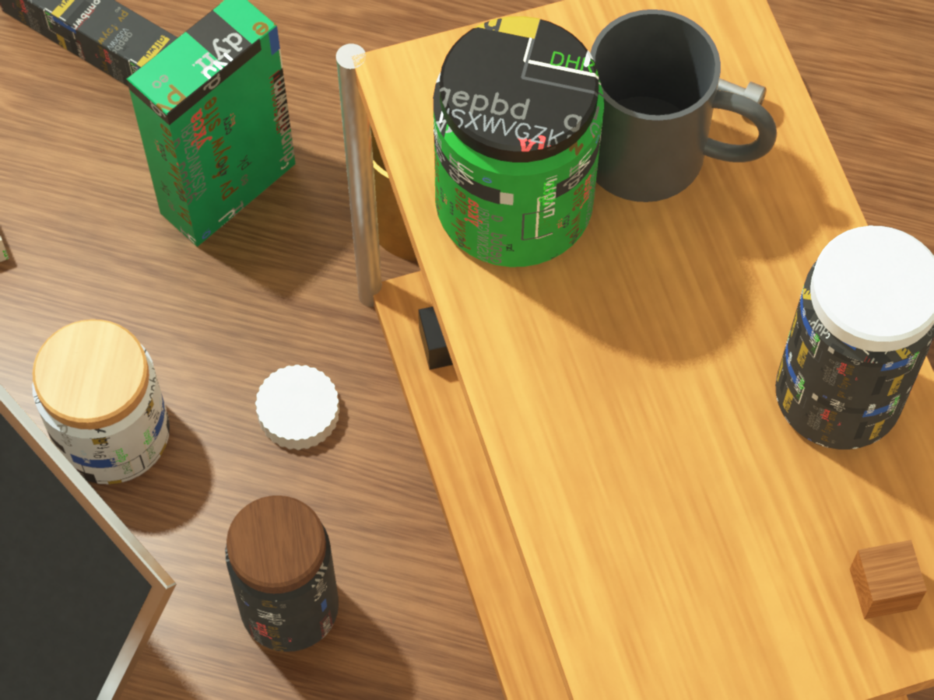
Of the spot at pixel (823,332) and the jar at (100,400), the shallower in depth is the spot at pixel (823,332).
The mug at (664,82) appears at a camera distance of 1.24 m.
Measured from the camera, the box at (214,118) is 1.45 m away.
Seen from the camera, the spot at pixel (637,96) lies at a depth of 1.25 m.
